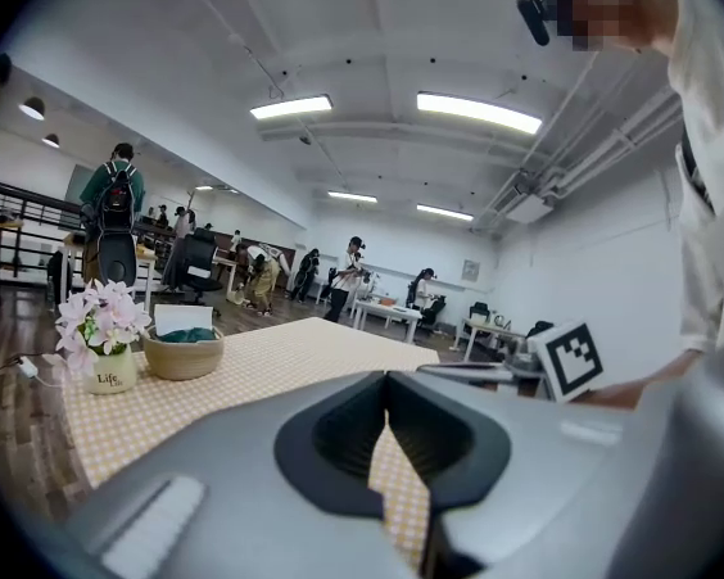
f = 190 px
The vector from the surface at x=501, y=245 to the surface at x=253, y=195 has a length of 6.23 m.
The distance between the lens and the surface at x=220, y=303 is 2.99 m.
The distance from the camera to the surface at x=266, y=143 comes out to 3.31 m.
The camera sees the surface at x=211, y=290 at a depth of 2.21 m.
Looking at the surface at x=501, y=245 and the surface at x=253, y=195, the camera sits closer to the surface at x=253, y=195.
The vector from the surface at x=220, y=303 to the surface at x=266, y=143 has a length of 3.38 m.
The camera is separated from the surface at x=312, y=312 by 4.28 m.
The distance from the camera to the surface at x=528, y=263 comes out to 2.99 m.
